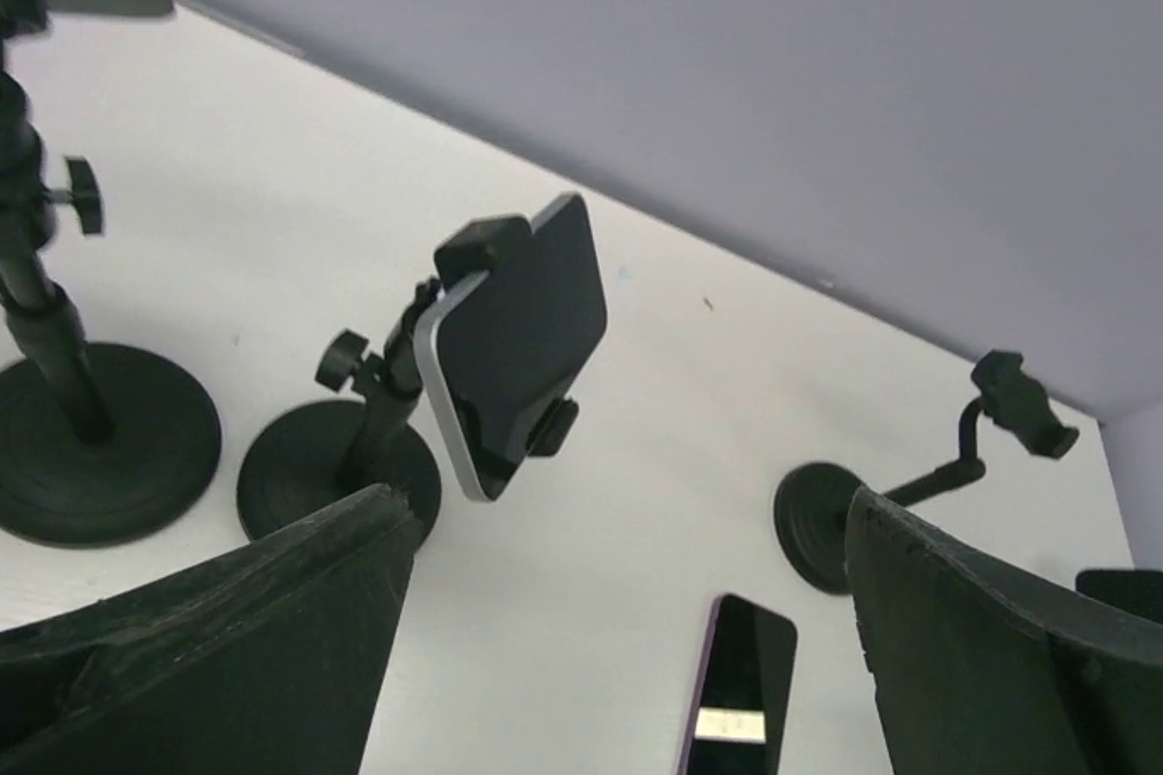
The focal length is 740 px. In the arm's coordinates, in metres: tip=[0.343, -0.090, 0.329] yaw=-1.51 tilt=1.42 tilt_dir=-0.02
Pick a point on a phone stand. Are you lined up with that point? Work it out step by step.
Phone stand: pixel (89, 430)
Going straight down, the gripper lands at: (358, 699)
Error right in the image ≈ -0.154 m
Error up in the image ≈ 0.108 m
Image right, in the arm's axes = (cos(yaw), sin(yaw)) = (cos(-1.51), sin(-1.51)) = (0.061, -0.998)
Image up, in the arm's axes = (-sin(yaw), cos(yaw)) = (0.998, 0.061)
Move = error right × image right + error up × image up = -0.154 × (0.061, -0.998) + 0.108 × (0.998, 0.061) = (0.098, 0.160) m
New position = tip + move = (0.343, -0.090) + (0.098, 0.160) = (0.441, 0.070) m
Length of the move = √(0.098² + 0.160²) = 0.188 m
Lined up (within 0.02 m)? 0.188 ≥ 0.02, so no
